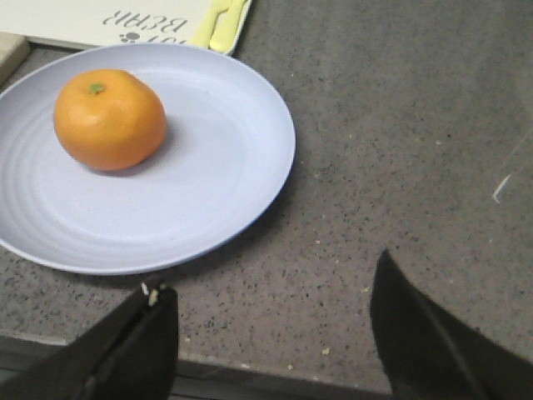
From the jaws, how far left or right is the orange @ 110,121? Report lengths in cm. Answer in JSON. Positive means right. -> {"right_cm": -10.5}
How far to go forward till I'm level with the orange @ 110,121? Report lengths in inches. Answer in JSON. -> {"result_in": 6.7}
